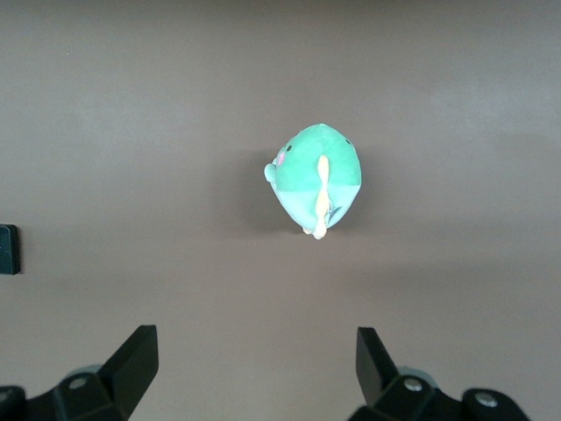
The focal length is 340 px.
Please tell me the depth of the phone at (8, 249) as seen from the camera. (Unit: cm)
55.9
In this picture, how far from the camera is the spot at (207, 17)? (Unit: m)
0.517
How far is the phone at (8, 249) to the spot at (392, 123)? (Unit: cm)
66.3
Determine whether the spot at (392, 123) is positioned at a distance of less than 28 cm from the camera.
No.
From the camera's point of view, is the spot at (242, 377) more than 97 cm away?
No.
